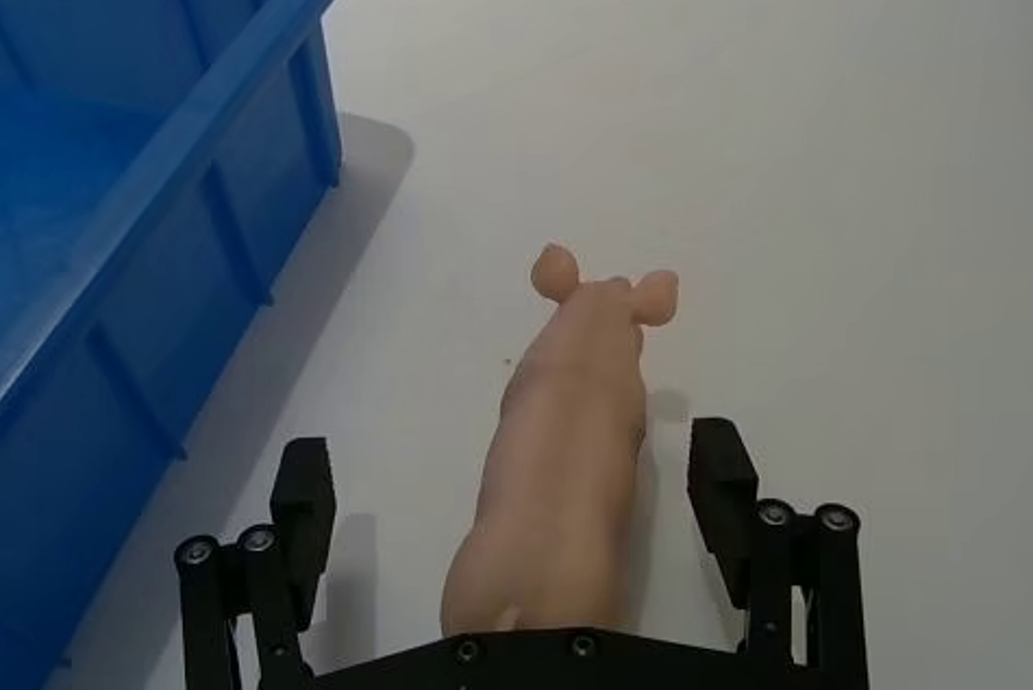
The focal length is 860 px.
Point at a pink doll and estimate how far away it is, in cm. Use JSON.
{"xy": [575, 414], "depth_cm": 15.4}
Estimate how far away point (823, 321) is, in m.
0.222
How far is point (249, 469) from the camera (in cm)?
19.9
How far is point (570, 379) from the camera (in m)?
0.158
